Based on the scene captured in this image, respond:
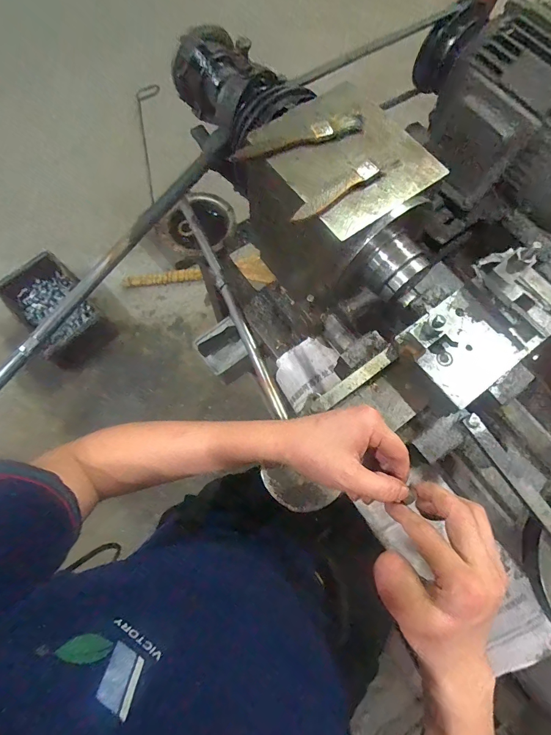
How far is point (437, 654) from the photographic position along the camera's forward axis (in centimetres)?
24.2

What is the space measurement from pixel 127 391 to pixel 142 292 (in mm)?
416

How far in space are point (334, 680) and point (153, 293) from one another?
145.3 centimetres

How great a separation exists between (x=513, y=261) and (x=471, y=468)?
0.275 meters

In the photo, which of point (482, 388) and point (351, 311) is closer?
point (482, 388)

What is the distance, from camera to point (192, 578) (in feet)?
1.056

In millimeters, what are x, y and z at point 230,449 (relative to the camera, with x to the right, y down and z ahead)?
(-39, 71, 307)

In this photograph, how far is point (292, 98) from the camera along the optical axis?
16.76 inches

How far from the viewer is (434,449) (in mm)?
461

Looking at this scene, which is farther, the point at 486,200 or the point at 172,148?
the point at 172,148

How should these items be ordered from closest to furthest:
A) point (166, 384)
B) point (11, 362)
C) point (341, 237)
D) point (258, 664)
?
point (258, 664)
point (341, 237)
point (11, 362)
point (166, 384)

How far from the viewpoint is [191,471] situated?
13.34 inches

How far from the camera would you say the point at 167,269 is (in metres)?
1.513

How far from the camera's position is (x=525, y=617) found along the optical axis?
49.8 centimetres

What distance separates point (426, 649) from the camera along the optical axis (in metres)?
0.245

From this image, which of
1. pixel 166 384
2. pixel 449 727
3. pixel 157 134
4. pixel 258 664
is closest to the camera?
pixel 449 727

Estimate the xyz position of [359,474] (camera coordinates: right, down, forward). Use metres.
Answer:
(0.064, 0.082, 0.272)

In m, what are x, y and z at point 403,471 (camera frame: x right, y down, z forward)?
(0.107, 0.086, 0.297)

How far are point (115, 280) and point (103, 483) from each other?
4.214 feet

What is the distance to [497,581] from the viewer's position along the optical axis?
0.241m

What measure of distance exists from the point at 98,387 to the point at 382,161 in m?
1.325

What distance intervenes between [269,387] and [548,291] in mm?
352

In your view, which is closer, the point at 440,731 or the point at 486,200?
the point at 440,731
